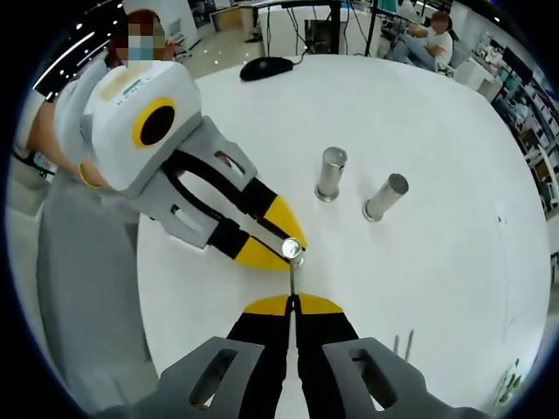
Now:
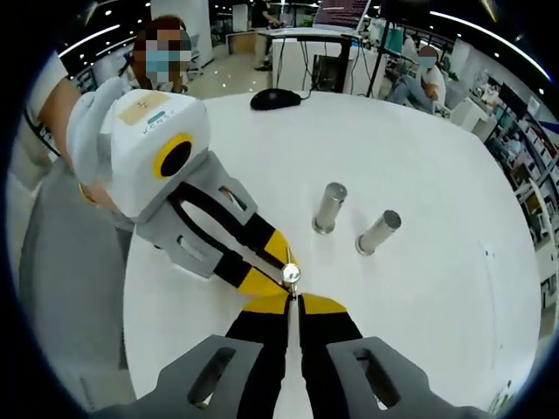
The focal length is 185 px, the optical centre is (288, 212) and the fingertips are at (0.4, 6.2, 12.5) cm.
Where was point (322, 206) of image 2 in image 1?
[322, 173]
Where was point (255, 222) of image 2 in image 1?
[254, 187]
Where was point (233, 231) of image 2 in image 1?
[233, 198]
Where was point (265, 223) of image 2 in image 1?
[266, 189]
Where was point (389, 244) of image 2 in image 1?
[396, 209]
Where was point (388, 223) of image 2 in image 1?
[394, 188]
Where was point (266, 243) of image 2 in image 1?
[267, 210]
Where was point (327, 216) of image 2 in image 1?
[329, 184]
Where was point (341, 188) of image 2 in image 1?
[341, 153]
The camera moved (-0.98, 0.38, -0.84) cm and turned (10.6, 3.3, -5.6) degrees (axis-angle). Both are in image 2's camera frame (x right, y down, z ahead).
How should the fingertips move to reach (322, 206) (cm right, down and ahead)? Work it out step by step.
Same point in image 1: (322, 173)
Lens distortion: too large to triangulate
Estimated depth ≈ 17.7 cm
Right of the camera = (x − centre x) × depth ÷ focal length = (322 − 288) × 17.7 ÷ 185 = 3.3 cm
Down from the camera = (y − centre y) × depth ÷ focal length = (206 − 212) × 17.7 ÷ 185 = -0.6 cm
Offset = (right, down, depth) − fingertips = (3.3, -0.6, 17.7) − (0.4, 6.2, 12.5) = (2.9, -6.8, 5.2) cm
Between the fingers? no
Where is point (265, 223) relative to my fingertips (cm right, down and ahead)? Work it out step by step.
Same point in image 1: (266, 189)
Lens distortion: small
With the camera's turn undone = (266, 189) rotated by (-10.6, -3.3, 5.6) degrees = (256, 221)
Shift in x = 256 − 265 = -9 px, too small to triangulate
Estimated depth ≈ 14.7 cm
Right of the camera = (x − centre x) × depth ÷ focal length = (265 − 288) × 14.7 ÷ 185 = -1.8 cm
Down from the camera = (y − centre y) × depth ÷ focal length = (223 − 212) × 14.7 ÷ 185 = 0.9 cm
Offset = (right, down, depth) − fingertips = (-1.8, 0.9, 14.7) − (0.4, 6.2, 12.5) = (-2.2, -5.3, 2.2) cm
Between the fingers? no
